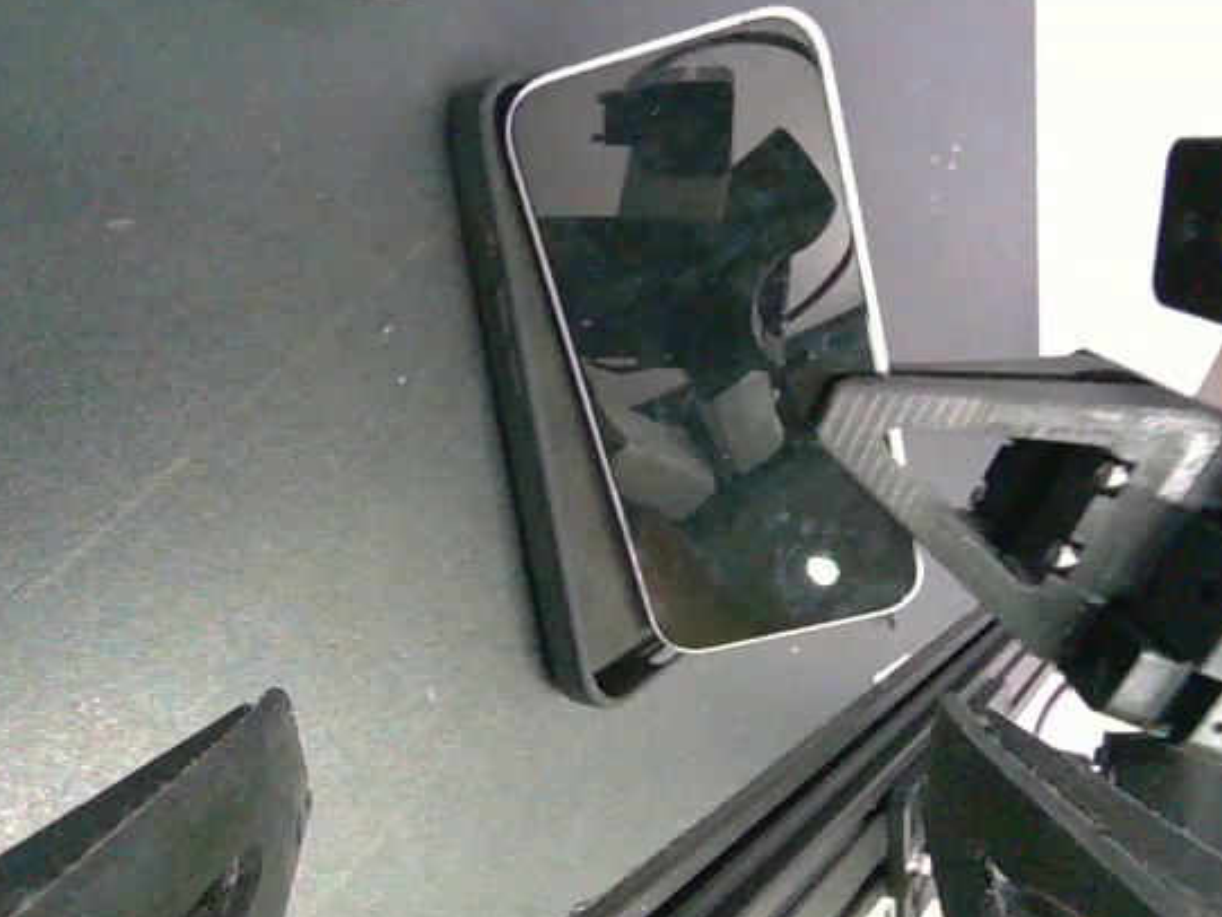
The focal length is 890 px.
[request] Estimate the distance between the camera and the phone.
A. 0.120 m
B. 0.192 m
[reply] B.
[request] the phone how wide
A. 0.133 m
B. 0.071 m
C. 0.250 m
[reply] B.
[request] Determine the length of the phone.
A. 0.143 m
B. 0.071 m
[reply] A.
